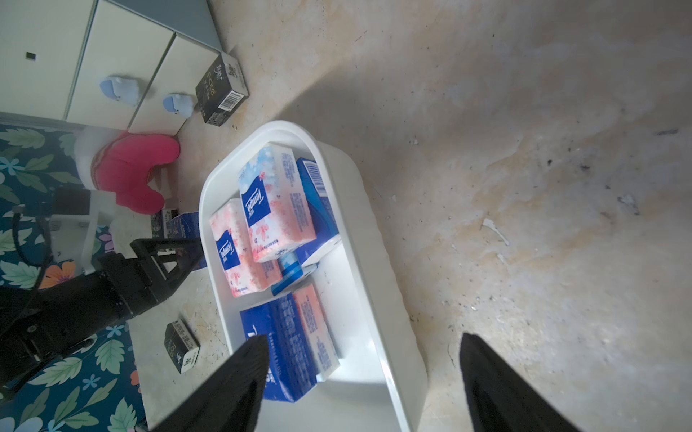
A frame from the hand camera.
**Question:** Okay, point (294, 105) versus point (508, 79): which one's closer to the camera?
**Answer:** point (508, 79)

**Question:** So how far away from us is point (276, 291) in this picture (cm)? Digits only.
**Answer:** 23.8

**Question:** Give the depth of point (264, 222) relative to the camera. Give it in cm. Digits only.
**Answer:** 17.9

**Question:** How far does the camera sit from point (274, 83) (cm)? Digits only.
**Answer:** 25.5

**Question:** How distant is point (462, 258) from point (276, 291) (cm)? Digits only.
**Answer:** 17.2

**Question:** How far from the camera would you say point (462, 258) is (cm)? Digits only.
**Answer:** 17.1

